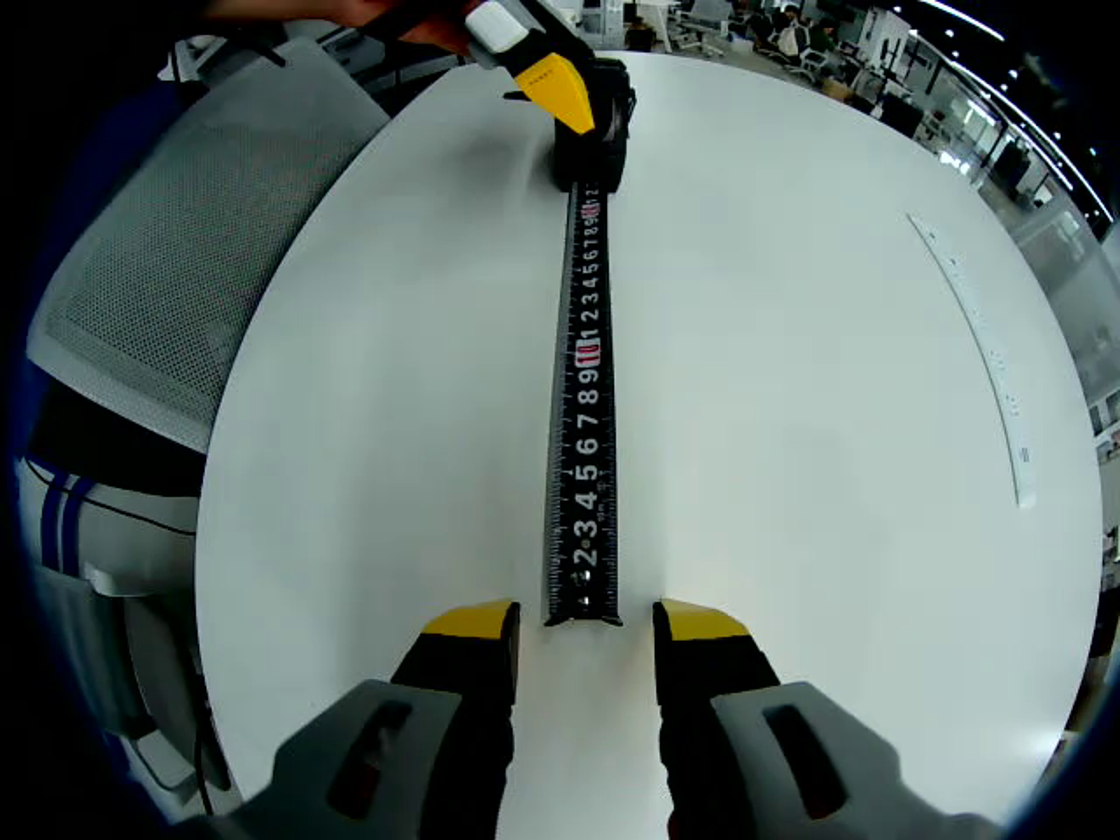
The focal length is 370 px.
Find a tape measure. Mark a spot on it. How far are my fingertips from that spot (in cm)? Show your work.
Where the fingertips would meet: at (584, 599), depth: about 12.5 cm
Tape measure: at (581, 541), depth: about 11.8 cm
Ahead = object depth - fingertip depth = 11.8 - 12.5 = -0.7 cm
Right of the fingertips: about -0.1 cm
Down from the fingertips: about -2.5 cm
Distance = sqrt(ahead^2 + right^2 + down^2) = sqrt((-0.7)^2 + (-0.1)^2 + (-2.5)^2) = 2.6 cm
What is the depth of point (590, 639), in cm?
12.3
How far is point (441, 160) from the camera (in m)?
0.235
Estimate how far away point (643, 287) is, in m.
0.173
